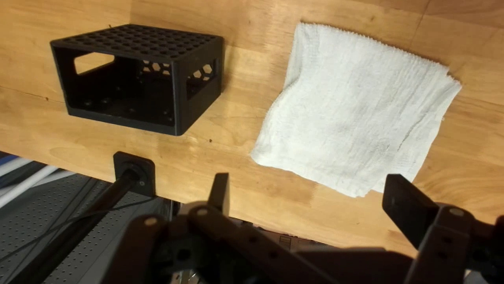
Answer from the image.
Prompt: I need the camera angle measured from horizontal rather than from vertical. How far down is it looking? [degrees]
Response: about 58°

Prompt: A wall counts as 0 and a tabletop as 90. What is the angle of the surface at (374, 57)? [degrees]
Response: about 86°

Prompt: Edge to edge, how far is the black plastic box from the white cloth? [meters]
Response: about 0.068 m

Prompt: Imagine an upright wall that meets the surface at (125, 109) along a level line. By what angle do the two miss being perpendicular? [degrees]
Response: about 85°

